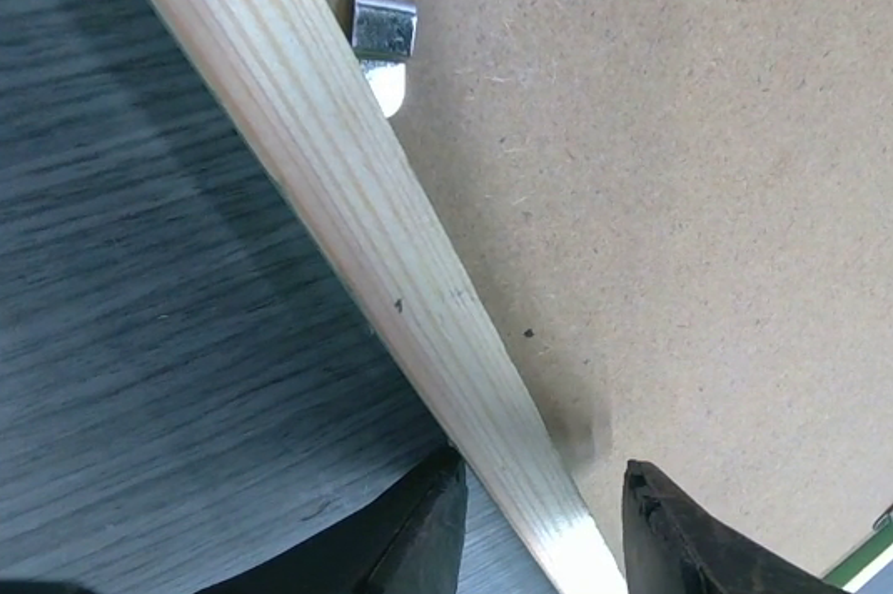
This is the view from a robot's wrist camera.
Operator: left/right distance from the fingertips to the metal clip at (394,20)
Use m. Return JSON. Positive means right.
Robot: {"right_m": -0.017}
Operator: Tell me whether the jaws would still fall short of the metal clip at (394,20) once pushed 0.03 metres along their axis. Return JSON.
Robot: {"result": false}
